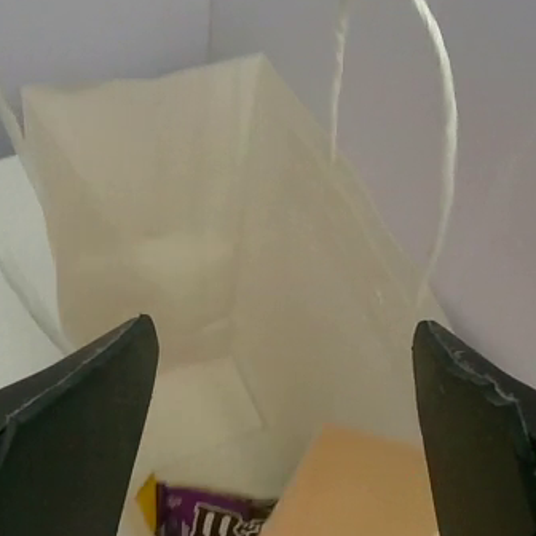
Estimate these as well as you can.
Q: Is the dark purple packet at (211, 528) located on the left relative to the gripper in this image?
A: yes
Q: If the gripper moves 2.5 centimeters in the direction it points, is it still short of the dark purple packet at (211, 528), or not?
A: yes
